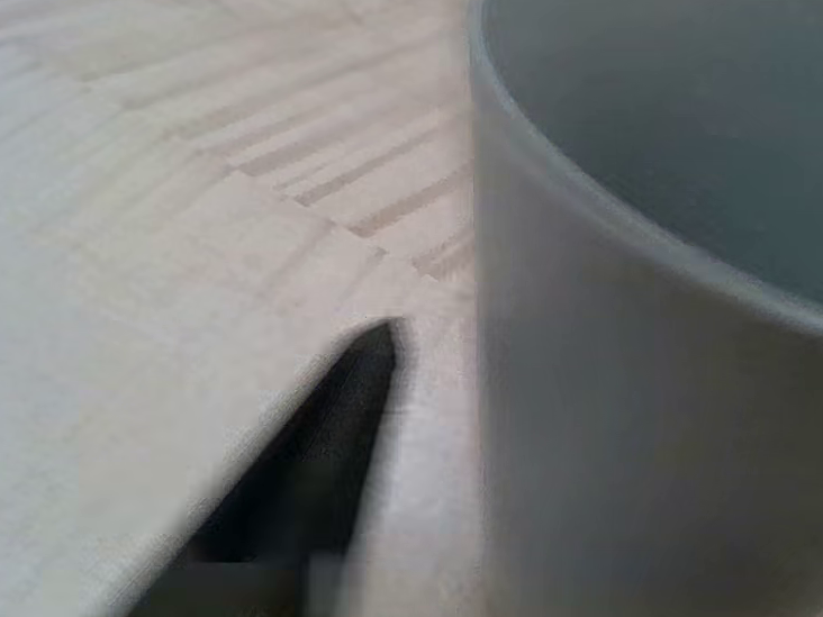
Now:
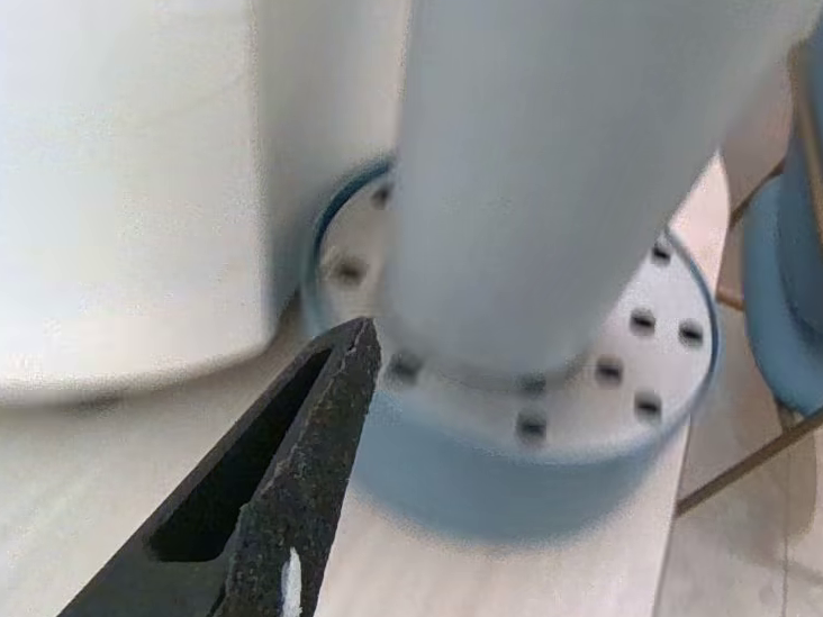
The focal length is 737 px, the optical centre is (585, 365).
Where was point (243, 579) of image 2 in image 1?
on the gripper
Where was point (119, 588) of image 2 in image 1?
on the gripper
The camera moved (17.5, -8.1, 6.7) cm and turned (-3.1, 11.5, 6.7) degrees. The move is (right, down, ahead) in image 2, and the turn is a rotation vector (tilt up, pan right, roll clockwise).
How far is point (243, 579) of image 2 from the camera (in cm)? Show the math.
In image 1: it moves with the camera, so can't triangulate
Depth ≈ 7.7 cm
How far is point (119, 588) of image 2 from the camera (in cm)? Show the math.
In image 1: it moves with the camera, so can't triangulate
Depth ≈ 7.3 cm
